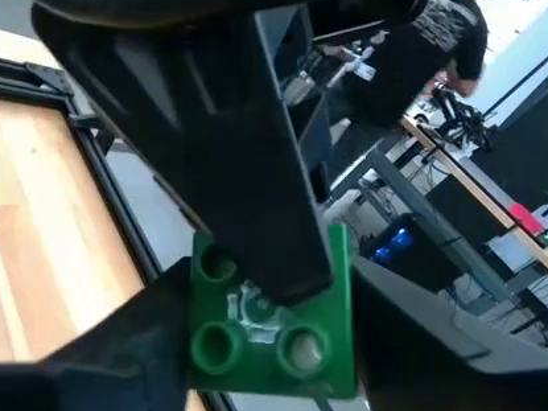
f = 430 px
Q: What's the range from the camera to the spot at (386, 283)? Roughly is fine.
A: Depth: 9 cm.
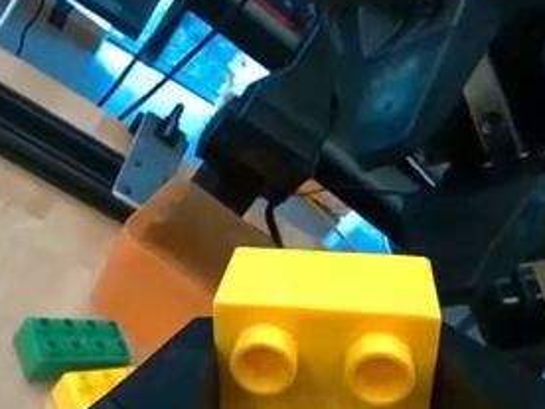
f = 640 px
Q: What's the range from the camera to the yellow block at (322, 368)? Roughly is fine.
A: Depth: 9 cm.
